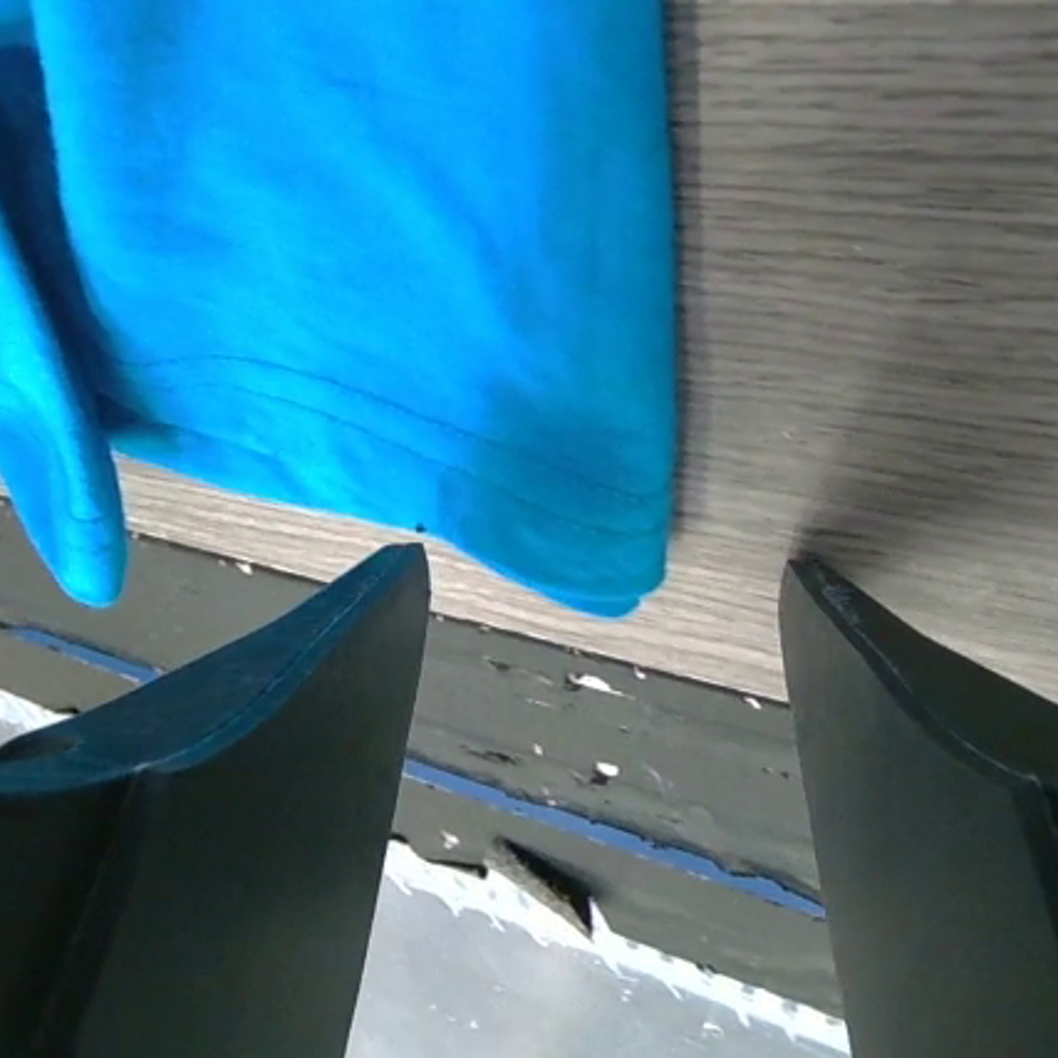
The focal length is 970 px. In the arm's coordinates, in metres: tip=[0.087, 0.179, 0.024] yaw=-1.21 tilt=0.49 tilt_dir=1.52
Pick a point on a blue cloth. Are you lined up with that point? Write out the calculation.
Blue cloth: pixel (253, 179)
Spot straight below the gripper: (600, 579)
Gap right in the picture ≈ -0.055 m
Gap up in the picture ≈ 0.054 m
Picture right, in the arm's axes = (cos(yaw), sin(yaw)) = (cos(-1.21), sin(-1.21)) = (0.353, -0.936)
Picture up, in the arm's axes = (-sin(yaw), cos(yaw)) = (0.936, 0.353)
Move = gap right · picture right + gap up · picture up = -0.055 · (0.353, -0.936) + 0.054 · (0.936, 0.353) = (0.031, 0.071) m
Target = tip + move = (0.087, 0.179) + (0.031, 0.071) = (0.118, 0.250) m
Length of the move = √(0.031² + 0.071²) = 0.077 m
Lined up (within 0.02 m)? 0.077 ≥ 0.02, so no
